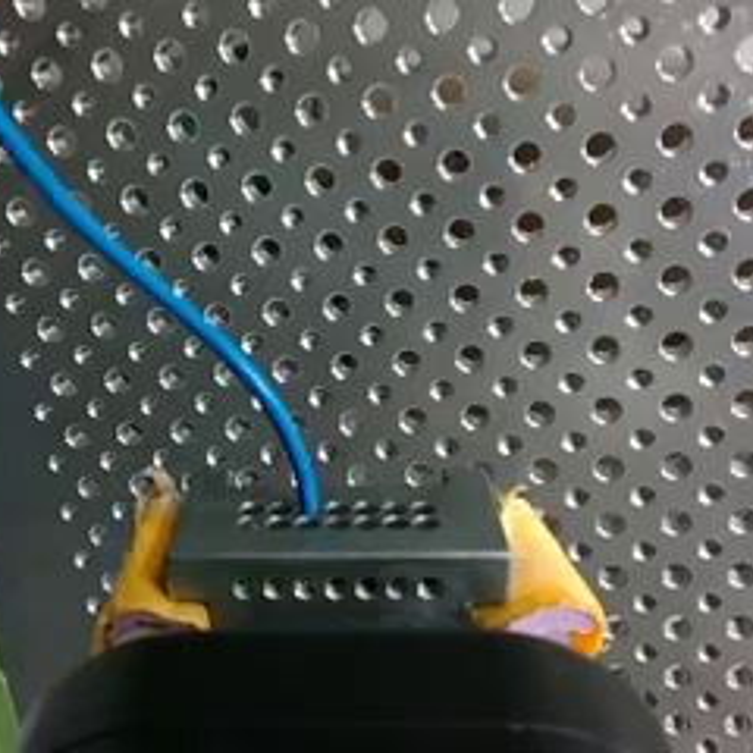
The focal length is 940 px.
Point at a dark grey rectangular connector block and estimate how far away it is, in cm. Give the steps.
Pixel: (378, 566)
Endpoints: (169, 566), (507, 546)
Apparent span = √((507 - 169)² + (566 - 546)²) = 339 px
Real span ≈ 3.9 cm
Depth = focal length · real span / apparent span = 940 · 3.9 / 339 = 10.8 cm
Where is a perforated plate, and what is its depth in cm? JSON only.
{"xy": [572, 230], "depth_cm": 27.6}
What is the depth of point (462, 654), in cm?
8.2
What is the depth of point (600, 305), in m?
0.283
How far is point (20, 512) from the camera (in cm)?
35.3
